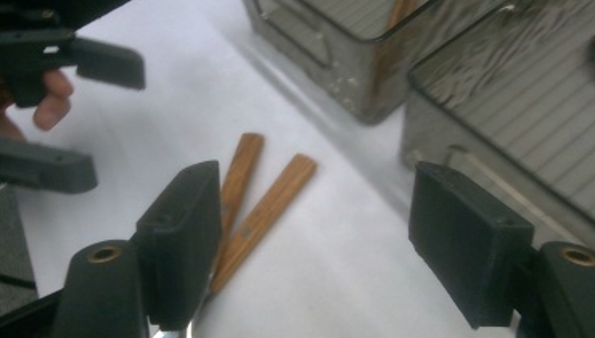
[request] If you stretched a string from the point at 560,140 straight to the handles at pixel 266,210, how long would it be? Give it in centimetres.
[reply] About 17.9 cm.
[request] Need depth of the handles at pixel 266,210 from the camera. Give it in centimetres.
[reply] The camera is 21.2 cm from the handles at pixel 266,210.
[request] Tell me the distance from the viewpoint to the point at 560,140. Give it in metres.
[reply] Depth: 0.210 m.
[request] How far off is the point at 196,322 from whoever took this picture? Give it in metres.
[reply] Around 0.199 m.
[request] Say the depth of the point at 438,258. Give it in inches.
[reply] Close to 3.5 in.
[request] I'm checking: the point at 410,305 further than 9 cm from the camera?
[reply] Yes
